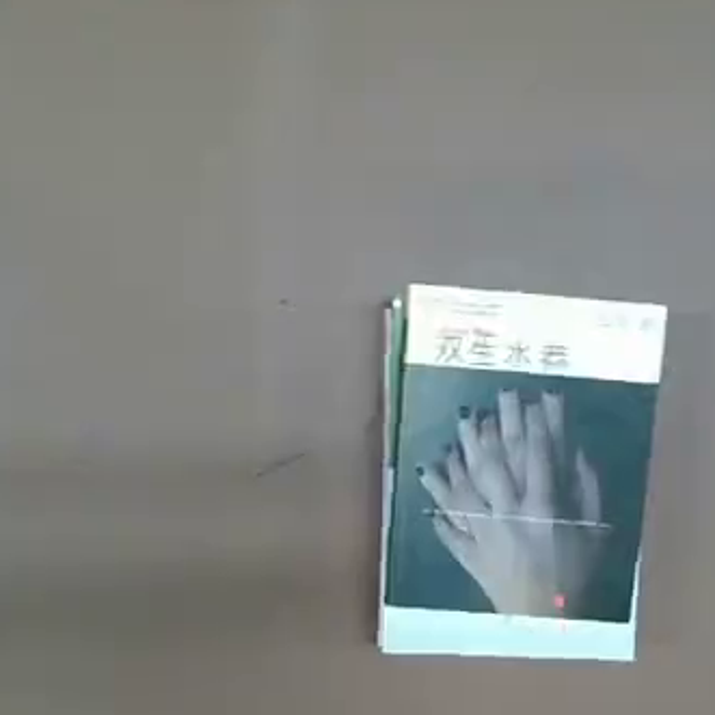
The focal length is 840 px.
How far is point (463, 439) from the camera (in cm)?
54.2
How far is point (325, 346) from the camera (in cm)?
58.1
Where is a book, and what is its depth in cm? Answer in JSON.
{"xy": [519, 394], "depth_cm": 53.8}
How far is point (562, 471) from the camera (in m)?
0.546
